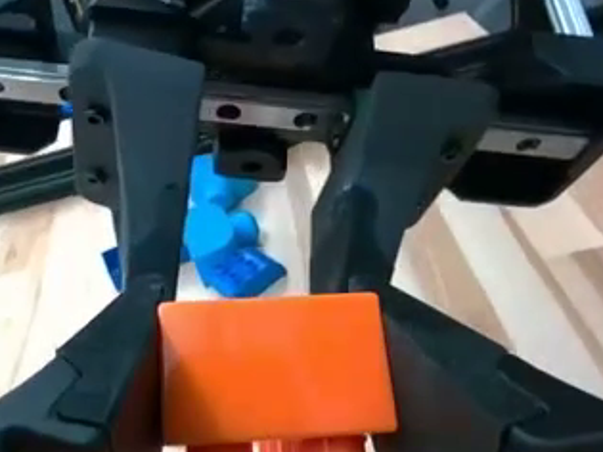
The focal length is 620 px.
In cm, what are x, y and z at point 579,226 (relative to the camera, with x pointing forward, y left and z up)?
(45.6, -18.5, 0.0)

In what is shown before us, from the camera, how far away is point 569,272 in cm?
42.7

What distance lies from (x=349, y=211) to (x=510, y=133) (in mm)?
56

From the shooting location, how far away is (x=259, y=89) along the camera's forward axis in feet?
0.525

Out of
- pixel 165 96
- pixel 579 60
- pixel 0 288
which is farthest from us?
pixel 0 288

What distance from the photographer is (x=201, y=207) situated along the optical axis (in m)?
0.500

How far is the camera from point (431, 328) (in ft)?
0.285

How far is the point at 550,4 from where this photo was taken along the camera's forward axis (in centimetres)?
55.4

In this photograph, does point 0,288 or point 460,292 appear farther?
point 0,288

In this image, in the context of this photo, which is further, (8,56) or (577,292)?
(577,292)

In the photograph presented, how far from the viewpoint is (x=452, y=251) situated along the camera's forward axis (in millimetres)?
459

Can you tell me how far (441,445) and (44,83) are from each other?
0.124 metres

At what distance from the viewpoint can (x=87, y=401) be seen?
6.2 cm

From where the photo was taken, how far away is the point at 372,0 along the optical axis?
155 mm

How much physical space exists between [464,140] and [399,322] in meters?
0.074

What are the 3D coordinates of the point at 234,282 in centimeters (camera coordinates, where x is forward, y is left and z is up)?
(44.7, 5.0, -4.0)

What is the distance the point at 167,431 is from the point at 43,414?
0.085 ft

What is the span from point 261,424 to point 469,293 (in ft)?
1.186

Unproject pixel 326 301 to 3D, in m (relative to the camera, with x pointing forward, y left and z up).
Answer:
(0.090, -0.003, -0.011)

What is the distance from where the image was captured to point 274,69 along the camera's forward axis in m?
0.157

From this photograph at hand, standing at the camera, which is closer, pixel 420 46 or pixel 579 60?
pixel 579 60

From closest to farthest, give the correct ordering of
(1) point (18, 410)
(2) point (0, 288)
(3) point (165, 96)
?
(1) point (18, 410), (3) point (165, 96), (2) point (0, 288)

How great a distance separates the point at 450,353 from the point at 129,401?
0.127ft
